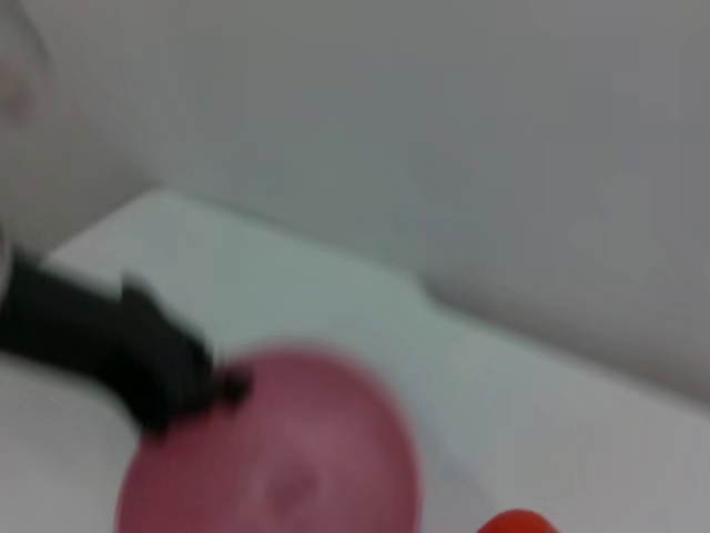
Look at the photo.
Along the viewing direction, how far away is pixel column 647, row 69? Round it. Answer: about 38 cm
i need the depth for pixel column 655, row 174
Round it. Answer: about 41 cm
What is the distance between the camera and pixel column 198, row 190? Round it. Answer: about 71 cm
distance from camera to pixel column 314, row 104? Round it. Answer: about 54 cm
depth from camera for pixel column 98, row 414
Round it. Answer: about 55 cm
